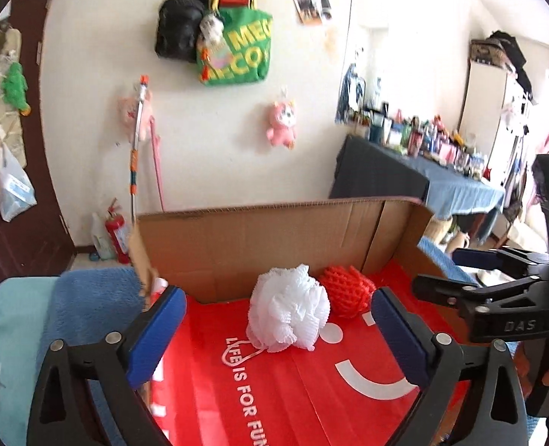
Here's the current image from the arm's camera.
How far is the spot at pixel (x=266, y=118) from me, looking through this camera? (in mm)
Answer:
1131 millimetres, roughly.
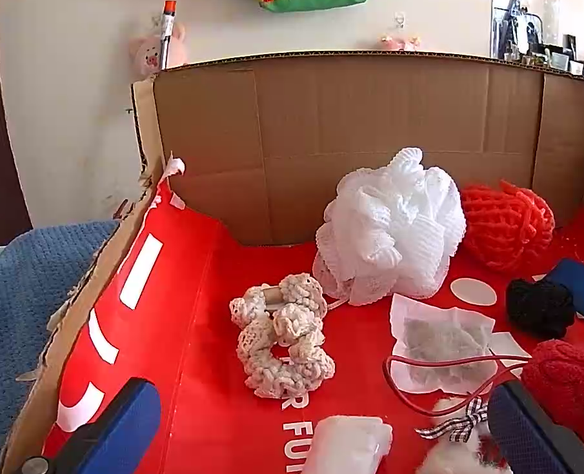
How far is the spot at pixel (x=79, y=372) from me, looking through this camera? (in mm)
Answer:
128 millimetres, roughly.
